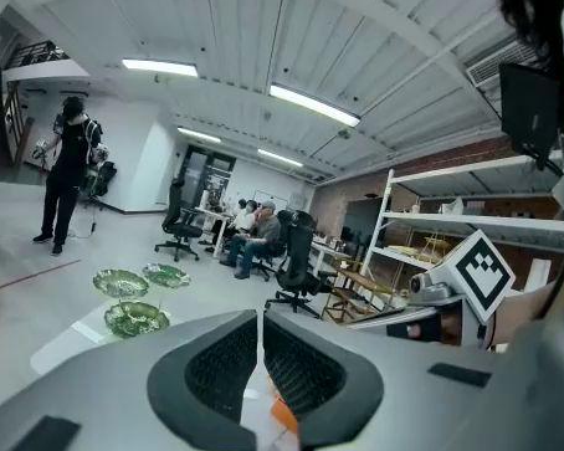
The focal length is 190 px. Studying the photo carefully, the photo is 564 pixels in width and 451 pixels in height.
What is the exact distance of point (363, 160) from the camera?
4.044 metres

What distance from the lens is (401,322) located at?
144mm

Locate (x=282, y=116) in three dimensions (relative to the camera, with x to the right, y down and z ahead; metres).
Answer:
(0.047, -2.064, 3.237)

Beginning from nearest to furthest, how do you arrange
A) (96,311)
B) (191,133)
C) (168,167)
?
(96,311), (191,133), (168,167)

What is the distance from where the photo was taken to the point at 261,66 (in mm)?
2025

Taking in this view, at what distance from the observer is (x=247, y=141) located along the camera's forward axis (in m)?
4.559

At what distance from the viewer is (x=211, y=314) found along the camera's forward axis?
59.71 inches

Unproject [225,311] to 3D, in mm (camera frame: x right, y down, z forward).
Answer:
(-526, 829, 1660)

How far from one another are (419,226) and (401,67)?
1.769 metres

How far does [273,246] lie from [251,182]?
264.2 centimetres

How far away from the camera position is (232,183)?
190.39 inches

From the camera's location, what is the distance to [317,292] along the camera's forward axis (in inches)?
73.28

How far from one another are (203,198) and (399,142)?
3.535m

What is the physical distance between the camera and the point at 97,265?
52.15 inches

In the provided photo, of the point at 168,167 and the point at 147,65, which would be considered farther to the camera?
the point at 168,167

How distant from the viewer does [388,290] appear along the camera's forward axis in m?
1.609

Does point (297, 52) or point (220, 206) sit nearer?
point (297, 52)

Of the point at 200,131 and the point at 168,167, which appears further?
the point at 168,167

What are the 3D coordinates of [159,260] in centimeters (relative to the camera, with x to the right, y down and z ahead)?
(-155.9, 46.4, 209.6)

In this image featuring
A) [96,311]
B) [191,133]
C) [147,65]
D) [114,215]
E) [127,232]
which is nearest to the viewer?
[96,311]

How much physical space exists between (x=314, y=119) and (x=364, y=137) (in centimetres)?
93.7

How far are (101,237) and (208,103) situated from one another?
3250mm

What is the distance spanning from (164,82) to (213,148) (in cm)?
237.1
